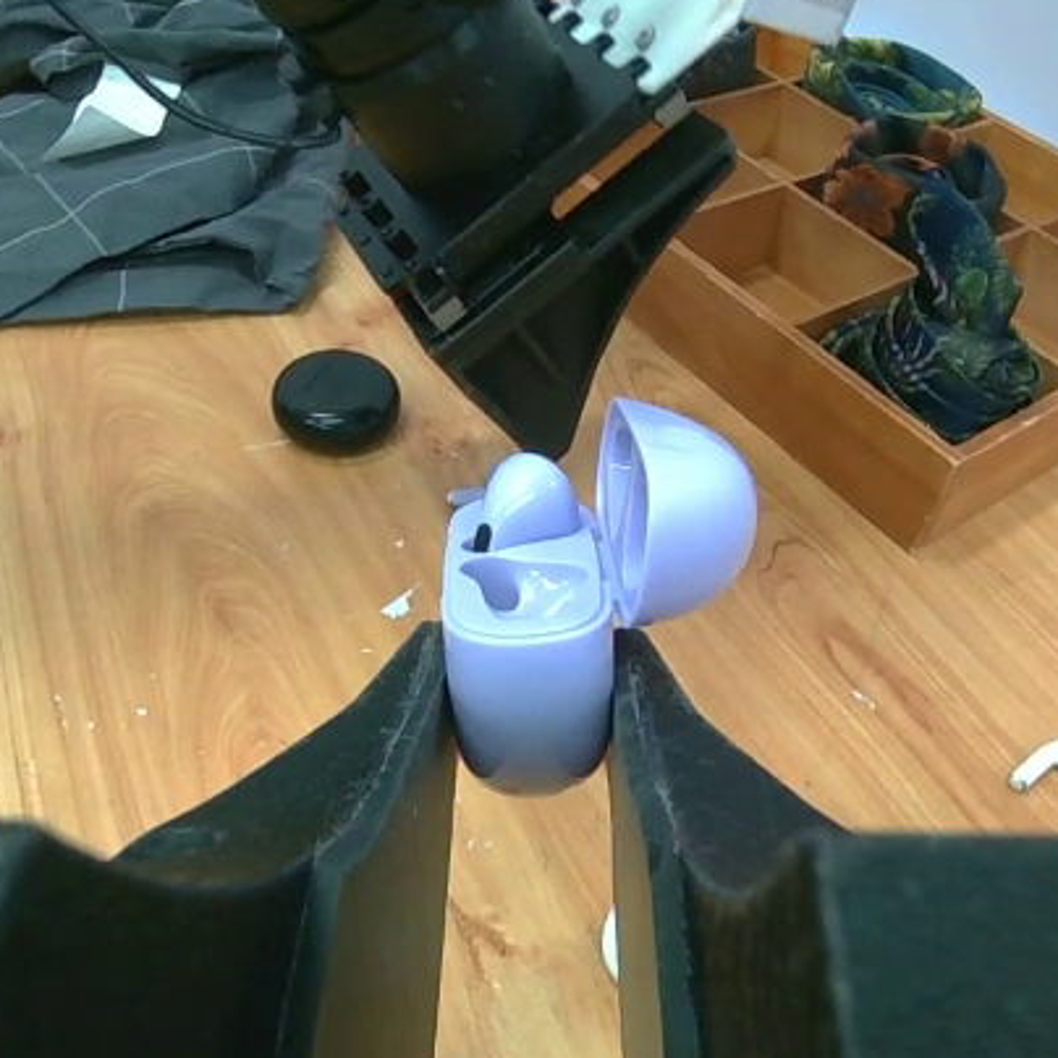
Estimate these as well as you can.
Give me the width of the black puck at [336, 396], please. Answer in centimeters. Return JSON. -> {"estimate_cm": 4.7}
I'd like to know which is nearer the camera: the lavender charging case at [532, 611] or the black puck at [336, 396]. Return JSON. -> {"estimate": "lavender charging case"}
